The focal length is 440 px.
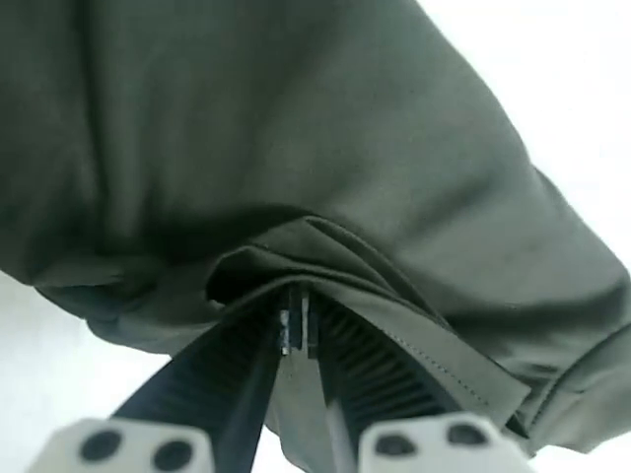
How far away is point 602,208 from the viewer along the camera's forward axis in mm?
147

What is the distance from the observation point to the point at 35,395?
166 millimetres

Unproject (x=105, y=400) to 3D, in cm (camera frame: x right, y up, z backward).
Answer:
(-8.2, -6.1, -16.7)

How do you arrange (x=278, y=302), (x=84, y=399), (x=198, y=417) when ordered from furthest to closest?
(x=84, y=399) > (x=278, y=302) > (x=198, y=417)

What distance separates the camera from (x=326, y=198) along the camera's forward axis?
135 mm

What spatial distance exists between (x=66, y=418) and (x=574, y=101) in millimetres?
209

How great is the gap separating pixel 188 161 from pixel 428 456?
104 millimetres

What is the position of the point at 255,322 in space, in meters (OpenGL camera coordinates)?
(-0.018, -0.022, -0.113)

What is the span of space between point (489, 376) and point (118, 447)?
108 mm

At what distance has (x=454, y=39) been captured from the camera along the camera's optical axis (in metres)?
0.13

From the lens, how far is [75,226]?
0.14m

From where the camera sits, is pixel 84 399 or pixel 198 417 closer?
pixel 198 417

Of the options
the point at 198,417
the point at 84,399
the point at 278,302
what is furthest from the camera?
the point at 84,399

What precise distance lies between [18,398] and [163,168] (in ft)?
0.36

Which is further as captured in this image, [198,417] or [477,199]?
[477,199]

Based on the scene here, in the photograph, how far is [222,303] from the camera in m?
0.13

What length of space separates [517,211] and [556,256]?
0.02 metres

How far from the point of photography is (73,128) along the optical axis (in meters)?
0.13

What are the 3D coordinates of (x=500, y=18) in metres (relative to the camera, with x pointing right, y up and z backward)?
(0.050, 0.062, -0.127)

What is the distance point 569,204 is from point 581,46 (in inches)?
1.85

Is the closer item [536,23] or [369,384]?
[369,384]

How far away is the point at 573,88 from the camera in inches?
5.28

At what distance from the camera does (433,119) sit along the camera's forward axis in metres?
0.13
